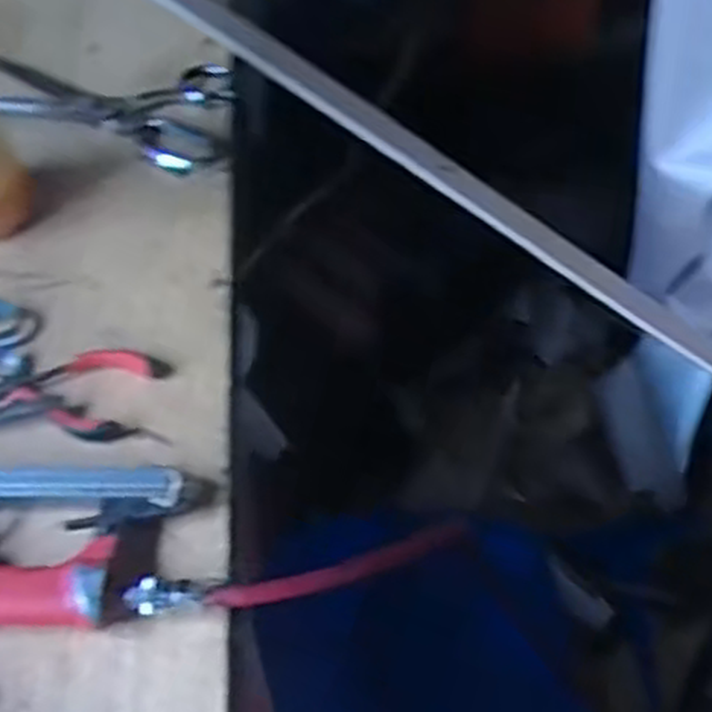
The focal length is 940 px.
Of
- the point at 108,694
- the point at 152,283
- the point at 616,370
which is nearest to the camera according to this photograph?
the point at 108,694

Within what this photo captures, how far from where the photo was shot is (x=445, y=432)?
1.456m

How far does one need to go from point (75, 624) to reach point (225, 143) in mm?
438

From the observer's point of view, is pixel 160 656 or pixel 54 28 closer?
pixel 160 656

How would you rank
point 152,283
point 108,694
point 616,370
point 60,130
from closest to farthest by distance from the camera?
1. point 108,694
2. point 152,283
3. point 60,130
4. point 616,370

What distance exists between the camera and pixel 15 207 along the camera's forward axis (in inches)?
31.55

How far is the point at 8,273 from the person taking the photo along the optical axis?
784 millimetres

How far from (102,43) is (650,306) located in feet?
1.995

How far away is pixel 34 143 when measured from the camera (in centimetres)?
82.5

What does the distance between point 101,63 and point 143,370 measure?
1.268 feet

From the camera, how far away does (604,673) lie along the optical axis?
4.119ft

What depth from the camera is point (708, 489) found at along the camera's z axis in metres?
1.447

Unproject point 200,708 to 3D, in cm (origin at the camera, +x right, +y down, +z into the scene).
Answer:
(-9.5, 21.5, 55.6)

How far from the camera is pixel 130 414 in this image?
27.10 inches

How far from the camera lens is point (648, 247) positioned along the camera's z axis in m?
1.212

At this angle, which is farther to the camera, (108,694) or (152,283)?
(152,283)

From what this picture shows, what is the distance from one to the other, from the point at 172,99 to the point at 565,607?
811 millimetres

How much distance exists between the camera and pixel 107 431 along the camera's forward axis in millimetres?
654

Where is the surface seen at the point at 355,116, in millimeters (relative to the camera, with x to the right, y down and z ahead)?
(-1, -224, 919)

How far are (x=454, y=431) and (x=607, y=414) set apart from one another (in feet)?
0.767

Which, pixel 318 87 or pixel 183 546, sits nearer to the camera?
pixel 183 546

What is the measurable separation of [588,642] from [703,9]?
2.609 ft

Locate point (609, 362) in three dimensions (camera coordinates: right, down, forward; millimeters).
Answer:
(383, 13, 1423)
